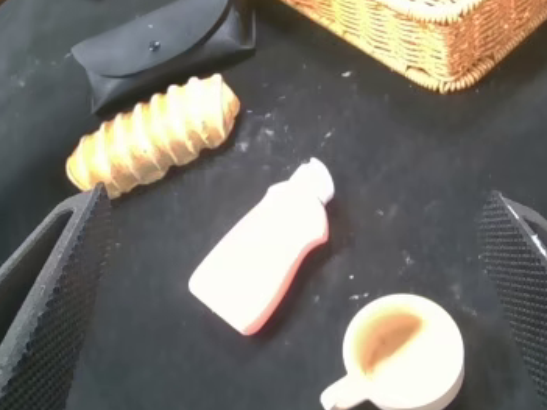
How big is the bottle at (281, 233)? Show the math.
Actual size ≈ 11.2 cm
Edge pixels: (217, 312), (329, 175)
Apparent size = √((329 - 217)² + (312 - 175)²) = 177 px
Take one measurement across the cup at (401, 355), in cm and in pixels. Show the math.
Actual size ≈ 5.6 cm
Edge pixels: (343, 351), (463, 361)
Apparent size = √((463 - 343)² + (361 - 351)²) = 120 px
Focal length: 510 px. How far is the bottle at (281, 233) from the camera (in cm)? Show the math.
Distance = focal length × actual size / apparent size = 510 × 11.2 / 177 = 32.3 cm
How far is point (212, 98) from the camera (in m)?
0.378
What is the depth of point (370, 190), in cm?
33.0
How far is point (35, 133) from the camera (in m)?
0.496
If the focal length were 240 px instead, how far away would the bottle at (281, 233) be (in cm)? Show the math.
Distance = focal length × actual size / apparent size = 240 × 11.2 / 177 = 15.2 cm
